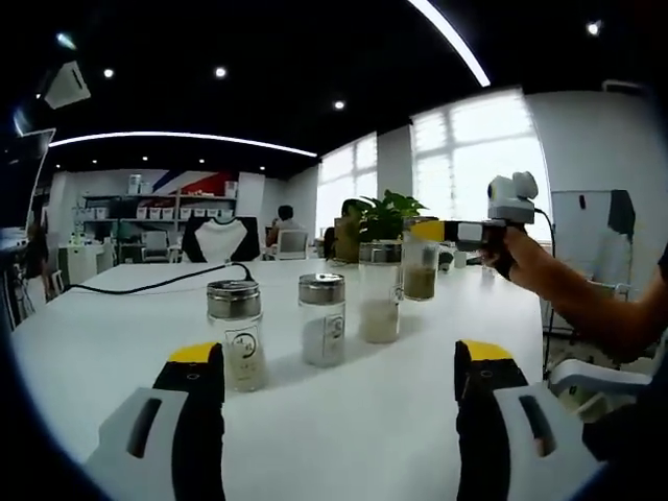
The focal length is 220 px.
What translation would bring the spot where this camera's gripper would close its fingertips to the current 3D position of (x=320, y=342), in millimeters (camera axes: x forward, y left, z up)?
(66, 16, -36)

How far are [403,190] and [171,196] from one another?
4.599 meters

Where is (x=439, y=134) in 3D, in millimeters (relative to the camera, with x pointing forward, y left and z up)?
(2323, -1261, 1471)

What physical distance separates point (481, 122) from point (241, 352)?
9.436ft

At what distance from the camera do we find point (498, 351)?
0.081 meters

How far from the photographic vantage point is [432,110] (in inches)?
92.56

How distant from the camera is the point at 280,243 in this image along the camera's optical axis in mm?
2604

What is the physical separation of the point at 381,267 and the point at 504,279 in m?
0.711

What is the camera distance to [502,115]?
161.7 cm

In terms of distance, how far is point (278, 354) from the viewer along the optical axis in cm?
21.0

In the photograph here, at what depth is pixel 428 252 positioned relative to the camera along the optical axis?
0.934 ft

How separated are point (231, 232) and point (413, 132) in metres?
2.705

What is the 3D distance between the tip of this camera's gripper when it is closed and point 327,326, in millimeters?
69

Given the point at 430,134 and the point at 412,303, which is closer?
the point at 412,303

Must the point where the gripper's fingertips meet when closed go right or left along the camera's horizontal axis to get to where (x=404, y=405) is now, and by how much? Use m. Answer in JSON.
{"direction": "right", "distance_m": 0.050}

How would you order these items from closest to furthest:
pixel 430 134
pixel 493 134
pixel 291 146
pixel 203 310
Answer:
pixel 203 310
pixel 493 134
pixel 430 134
pixel 291 146

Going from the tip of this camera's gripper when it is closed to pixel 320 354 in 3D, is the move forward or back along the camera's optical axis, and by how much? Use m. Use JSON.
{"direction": "forward", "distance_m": 0.066}

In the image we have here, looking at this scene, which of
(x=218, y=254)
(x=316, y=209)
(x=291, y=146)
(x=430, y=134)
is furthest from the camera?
(x=316, y=209)

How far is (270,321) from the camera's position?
0.302 meters

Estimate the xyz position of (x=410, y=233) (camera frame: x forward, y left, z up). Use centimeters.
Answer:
(29.3, -9.6, 2.2)

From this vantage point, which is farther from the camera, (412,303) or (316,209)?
(316,209)

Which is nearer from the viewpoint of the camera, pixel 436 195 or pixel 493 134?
pixel 493 134

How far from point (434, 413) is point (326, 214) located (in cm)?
425.2

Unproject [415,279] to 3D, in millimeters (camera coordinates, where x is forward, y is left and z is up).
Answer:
(294, -105, -42)

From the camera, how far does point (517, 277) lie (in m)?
0.222

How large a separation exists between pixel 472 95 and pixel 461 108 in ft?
0.788

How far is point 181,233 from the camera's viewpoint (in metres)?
3.723
